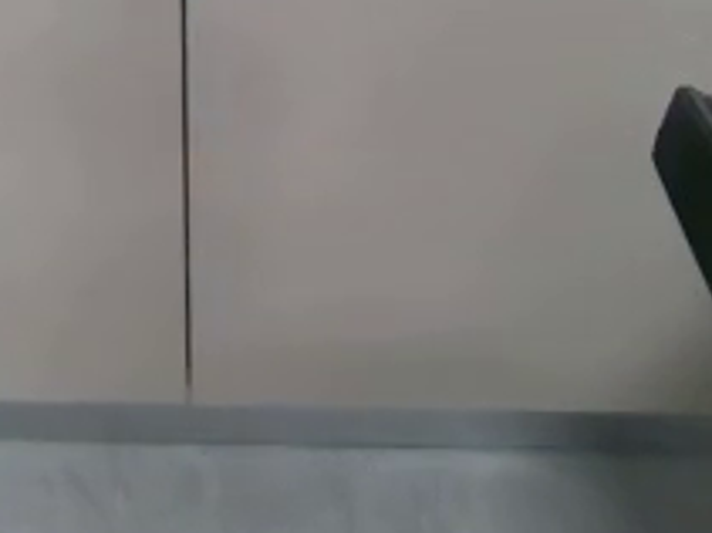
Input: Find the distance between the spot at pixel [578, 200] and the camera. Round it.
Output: 65 cm
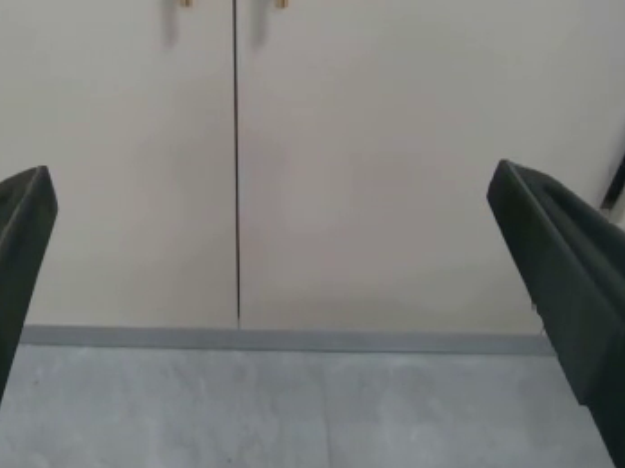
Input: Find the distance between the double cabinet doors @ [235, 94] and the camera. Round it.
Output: 53 cm
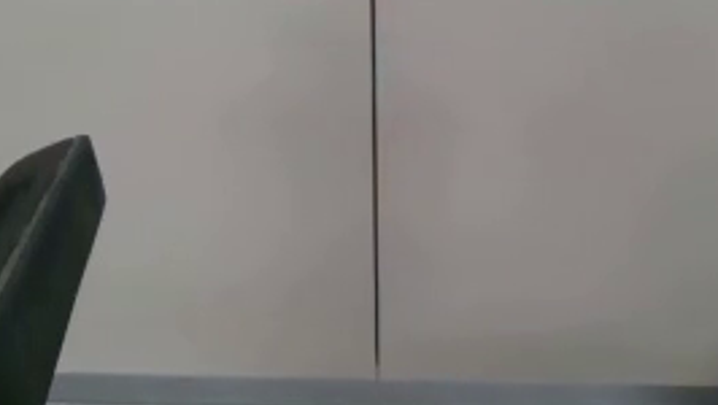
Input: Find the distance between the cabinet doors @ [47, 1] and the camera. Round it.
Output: 53 cm
